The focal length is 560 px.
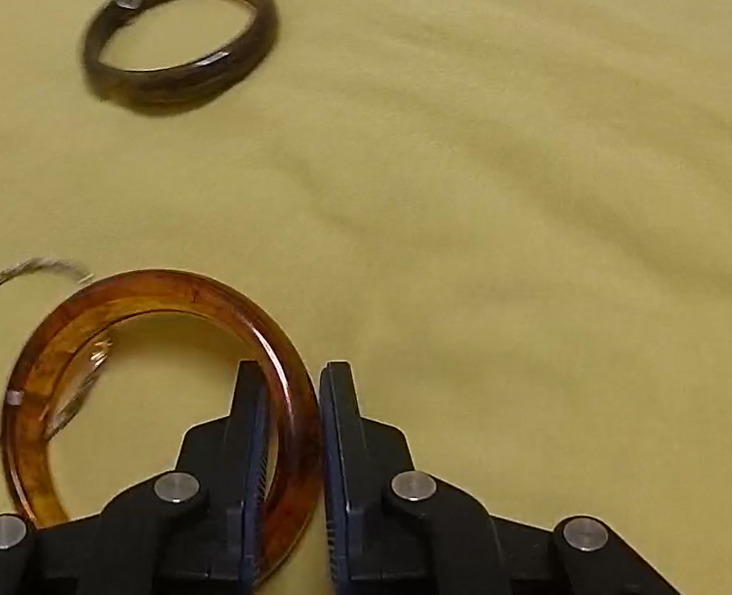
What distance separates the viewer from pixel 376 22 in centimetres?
17.8

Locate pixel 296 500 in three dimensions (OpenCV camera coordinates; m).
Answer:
(-0.013, 0.041, 0.107)

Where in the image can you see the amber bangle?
(130, 306)

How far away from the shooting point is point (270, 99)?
0.163 metres

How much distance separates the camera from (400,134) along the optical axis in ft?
0.505

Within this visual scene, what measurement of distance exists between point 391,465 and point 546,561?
0.101ft

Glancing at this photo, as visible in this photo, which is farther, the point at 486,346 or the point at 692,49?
the point at 692,49

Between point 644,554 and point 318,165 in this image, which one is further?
point 318,165

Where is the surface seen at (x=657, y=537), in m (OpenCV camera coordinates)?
(0.066, 0.054, 0.104)

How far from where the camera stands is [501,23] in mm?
175

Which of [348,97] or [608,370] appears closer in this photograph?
[608,370]

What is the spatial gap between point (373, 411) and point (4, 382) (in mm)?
95

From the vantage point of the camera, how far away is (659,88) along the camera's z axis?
0.527 ft

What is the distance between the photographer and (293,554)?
0.351ft

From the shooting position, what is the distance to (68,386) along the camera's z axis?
12.3 centimetres

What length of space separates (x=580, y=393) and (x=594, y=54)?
0.385 ft

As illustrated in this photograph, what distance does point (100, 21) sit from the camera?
0.178 metres

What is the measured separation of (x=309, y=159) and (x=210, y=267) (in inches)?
1.63
